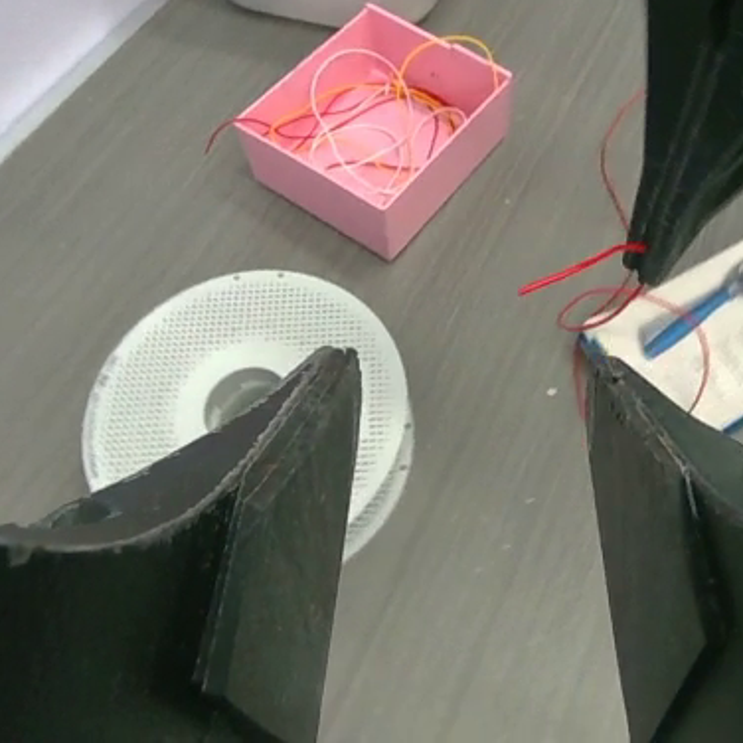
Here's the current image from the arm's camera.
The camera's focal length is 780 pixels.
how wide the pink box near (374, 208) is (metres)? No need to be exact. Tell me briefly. The pink box near (374, 208) has a width of 0.17 m.
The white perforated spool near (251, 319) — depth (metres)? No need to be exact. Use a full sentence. Relative to the camera, the white perforated spool near (251, 319) sits at a depth of 0.51 m.
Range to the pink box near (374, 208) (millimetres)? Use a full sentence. The z-distance from the camera to the pink box near (374, 208) is 558 mm.
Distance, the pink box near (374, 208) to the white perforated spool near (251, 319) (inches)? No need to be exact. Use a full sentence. The pink box near (374, 208) and the white perforated spool near (251, 319) sit about 5 in from each other.
